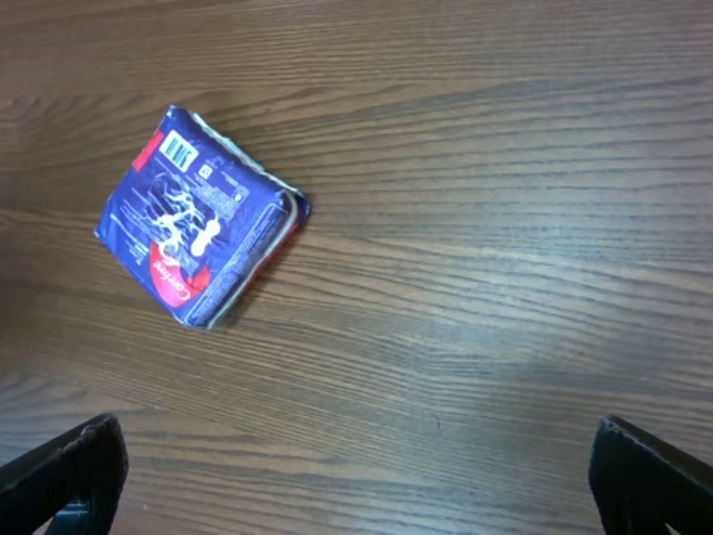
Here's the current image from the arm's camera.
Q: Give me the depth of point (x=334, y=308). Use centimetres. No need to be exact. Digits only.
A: 37
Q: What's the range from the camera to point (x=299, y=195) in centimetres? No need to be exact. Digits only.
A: 38
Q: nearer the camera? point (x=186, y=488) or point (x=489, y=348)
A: point (x=489, y=348)
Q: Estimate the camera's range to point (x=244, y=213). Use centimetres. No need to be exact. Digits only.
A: 33
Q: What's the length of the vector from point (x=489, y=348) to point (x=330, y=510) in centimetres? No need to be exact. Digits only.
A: 17
